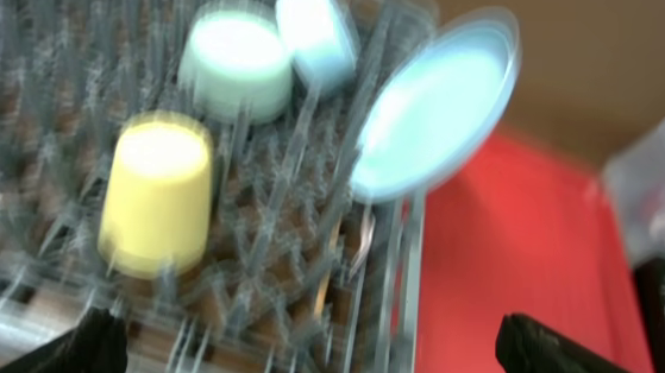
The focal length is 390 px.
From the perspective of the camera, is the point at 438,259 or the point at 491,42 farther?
the point at 438,259

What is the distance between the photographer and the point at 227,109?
364mm

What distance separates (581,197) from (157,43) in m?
0.566

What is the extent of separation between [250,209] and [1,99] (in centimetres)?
25.0

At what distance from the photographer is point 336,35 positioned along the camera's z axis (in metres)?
0.386

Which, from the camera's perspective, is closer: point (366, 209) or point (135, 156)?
point (135, 156)

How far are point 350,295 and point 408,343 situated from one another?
110 millimetres

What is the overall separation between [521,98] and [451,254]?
0.368 metres

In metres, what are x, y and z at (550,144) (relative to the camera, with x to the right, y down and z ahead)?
(0.332, -0.064, 0.604)

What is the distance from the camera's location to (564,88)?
0.696 metres

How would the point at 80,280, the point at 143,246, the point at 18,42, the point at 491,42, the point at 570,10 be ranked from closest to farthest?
the point at 143,246 → the point at 80,280 → the point at 491,42 → the point at 18,42 → the point at 570,10

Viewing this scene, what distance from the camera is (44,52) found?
1.236ft

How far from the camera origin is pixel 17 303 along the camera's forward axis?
0.876 feet

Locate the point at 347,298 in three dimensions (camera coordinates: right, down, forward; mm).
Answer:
(14, 104, 354)

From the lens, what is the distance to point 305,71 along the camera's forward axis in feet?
1.291

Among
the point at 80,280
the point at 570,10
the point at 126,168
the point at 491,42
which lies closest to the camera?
the point at 126,168

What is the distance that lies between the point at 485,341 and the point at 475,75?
25.1 centimetres

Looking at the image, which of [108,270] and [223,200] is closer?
[108,270]

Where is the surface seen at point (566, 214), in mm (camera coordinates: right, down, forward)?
(310, 37, 522)

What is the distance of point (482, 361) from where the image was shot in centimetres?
36.4

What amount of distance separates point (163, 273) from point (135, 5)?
310 millimetres

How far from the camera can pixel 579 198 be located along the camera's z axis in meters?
0.549

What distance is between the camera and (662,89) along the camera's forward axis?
673 mm
